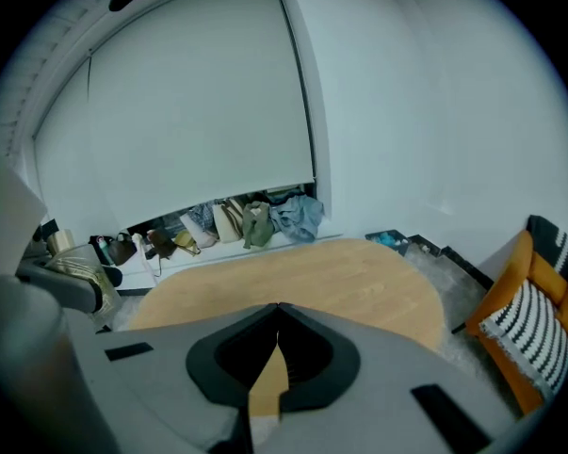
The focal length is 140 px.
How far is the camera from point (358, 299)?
32.2 cm

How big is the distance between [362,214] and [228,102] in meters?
1.09

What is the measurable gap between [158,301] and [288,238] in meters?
0.72

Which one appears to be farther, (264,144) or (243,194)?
(243,194)

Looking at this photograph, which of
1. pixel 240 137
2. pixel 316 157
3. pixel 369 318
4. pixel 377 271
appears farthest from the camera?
pixel 316 157

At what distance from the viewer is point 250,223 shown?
2.507 feet

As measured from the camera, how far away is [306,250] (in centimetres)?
55.6

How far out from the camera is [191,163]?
2.564ft

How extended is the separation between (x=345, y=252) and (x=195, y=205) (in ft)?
3.17

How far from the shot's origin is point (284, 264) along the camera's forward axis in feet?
1.64

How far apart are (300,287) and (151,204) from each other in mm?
1186

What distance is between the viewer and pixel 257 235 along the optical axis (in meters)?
0.76

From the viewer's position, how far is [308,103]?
722 millimetres

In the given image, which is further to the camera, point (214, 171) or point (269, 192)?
point (269, 192)

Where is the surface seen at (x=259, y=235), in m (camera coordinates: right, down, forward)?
(-0.132, 0.048, 0.760)

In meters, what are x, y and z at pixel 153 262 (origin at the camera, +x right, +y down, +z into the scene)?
(-0.968, 0.258, 0.811)

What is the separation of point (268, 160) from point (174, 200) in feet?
2.35

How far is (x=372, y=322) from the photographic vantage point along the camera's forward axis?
256 mm

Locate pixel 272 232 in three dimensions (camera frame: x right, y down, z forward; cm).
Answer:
(-6.7, 3.1, 83.7)

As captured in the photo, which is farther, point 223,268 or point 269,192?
point 269,192

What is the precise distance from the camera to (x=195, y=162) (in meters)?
0.78

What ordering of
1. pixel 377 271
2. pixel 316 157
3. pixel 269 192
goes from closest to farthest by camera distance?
pixel 377 271, pixel 316 157, pixel 269 192

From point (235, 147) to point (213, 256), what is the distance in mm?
695
